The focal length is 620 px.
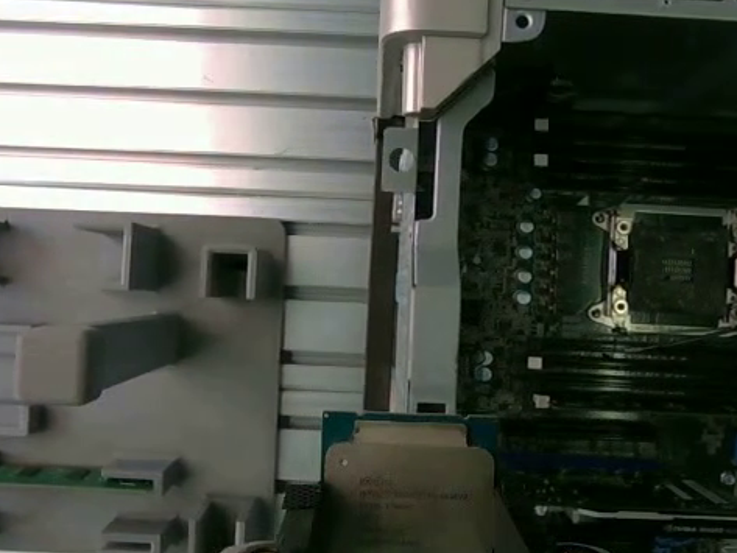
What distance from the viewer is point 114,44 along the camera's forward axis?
387 millimetres

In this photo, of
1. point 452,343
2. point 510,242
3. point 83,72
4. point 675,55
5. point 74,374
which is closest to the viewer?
point 452,343

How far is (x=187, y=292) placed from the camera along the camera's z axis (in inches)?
14.87

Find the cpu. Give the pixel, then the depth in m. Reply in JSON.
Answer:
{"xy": [405, 517], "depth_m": 0.153}

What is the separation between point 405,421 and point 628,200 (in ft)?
0.86

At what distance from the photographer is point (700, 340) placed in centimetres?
36.1

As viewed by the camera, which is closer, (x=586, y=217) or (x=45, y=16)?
(x=586, y=217)

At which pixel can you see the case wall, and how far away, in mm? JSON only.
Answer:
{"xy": [413, 167], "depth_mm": 229}

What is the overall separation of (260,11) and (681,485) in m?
0.37

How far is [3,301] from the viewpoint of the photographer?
14.81 inches

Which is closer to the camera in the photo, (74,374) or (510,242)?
(74,374)

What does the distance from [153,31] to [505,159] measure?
0.769 ft

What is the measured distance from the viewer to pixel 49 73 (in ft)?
1.27

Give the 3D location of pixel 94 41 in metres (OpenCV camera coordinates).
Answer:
(-0.174, -0.149, 0.387)

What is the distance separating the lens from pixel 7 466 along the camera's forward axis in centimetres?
36.9

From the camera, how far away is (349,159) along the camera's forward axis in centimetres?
38.6

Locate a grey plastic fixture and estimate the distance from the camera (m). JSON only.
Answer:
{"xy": [95, 371], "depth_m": 0.245}

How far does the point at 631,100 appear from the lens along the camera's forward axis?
34.7cm

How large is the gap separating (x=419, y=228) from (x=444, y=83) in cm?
5.2

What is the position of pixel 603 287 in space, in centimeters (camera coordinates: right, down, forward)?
(13.8, 0.6, 36.1)

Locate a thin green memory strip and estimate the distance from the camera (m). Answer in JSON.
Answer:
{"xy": [33, 472], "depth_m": 0.362}
